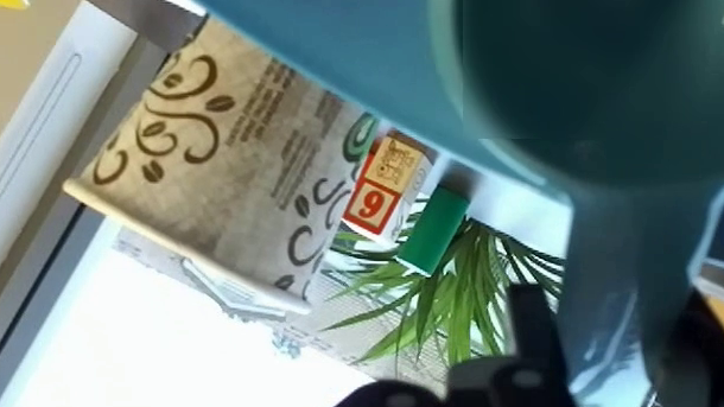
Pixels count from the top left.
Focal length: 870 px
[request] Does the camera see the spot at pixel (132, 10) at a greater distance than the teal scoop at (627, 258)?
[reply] Yes.
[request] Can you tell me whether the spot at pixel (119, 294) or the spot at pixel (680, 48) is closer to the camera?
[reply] The spot at pixel (680, 48).
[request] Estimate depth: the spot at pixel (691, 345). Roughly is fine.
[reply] 138 millimeters.
